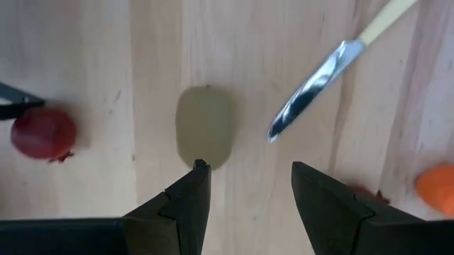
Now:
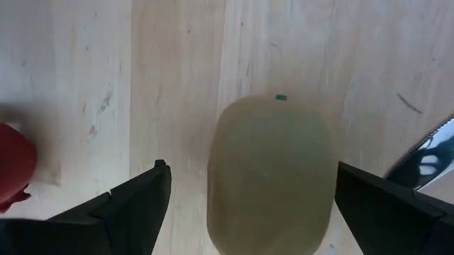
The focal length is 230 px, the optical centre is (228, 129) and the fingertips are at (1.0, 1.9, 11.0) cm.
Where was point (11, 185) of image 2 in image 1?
[64, 147]
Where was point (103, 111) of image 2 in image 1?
[117, 100]
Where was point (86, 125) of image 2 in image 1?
[106, 109]
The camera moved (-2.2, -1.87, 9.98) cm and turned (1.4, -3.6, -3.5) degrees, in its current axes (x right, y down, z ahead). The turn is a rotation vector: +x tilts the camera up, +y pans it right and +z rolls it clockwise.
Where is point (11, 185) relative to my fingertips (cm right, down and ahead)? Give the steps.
Match in image 1: (64, 147)
Lens distortion: small
Corrected for the turn = (64, 147) rotated by (-1.4, 3.6, 3.5) degrees = (84, 143)
Parallax in x = 84 − 11 = 73 px
Pixels from centre = 84 − 228 = -144 px
Depth = (focal length × move right − pixels from centre × move ahead) / parallax = (230 × (-2.2) − (-144) × 9.98) / 73 = (-506 − (-1437.12)) / 73 = 931.12 / 73 = 12.8 cm
Right of the camera = (x − centre x) × depth / focal length = (11 − 228) × 12.8 / 230 = -12.1 cm
Down from the camera = (y − centre y) × depth / focal length = (185 − 129) × 12.8 / 230 = 3.1 cm
From the fingertips = (right, down, depth) − fingertips = (-12.1, 3.1, 12.8) − (1.0, 1.9, 11.0) = (-13.1, 1.2, 1.8) cm
Between the fingers? no
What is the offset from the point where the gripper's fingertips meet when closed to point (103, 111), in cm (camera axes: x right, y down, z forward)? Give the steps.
Match in image 1: (117, 100)
Lens distortion: small
Corrected for the turn = (117, 100) rotated by (-1.4, 3.6, 3.5) degrees = (136, 100)
Parallax in x = 136 − 103 = 33 px
Pixels from centre = 136 − 228 = -92 px
Depth = (focal length × move right − pixels from centre × move ahead) / parallax = (230 × (-2.2) − (-92) × 9.98) / 33 = (-506 − (-918.16)) / 33 = 412.16 / 33 = 12.5 cm
Right of the camera = (x − centre x) × depth / focal length = (103 − 228) × 12.5 / 230 = -6.8 cm
Down from the camera = (y − centre y) × depth / focal length = (111 − 129) × 12.5 / 230 = -1.0 cm
From the fingertips = (right, down, depth) − fingertips = (-6.8, -1.0, 12.5) − (1.0, 1.9, 11.0) = (-7.8, -2.9, 1.5) cm
Between the fingers? no
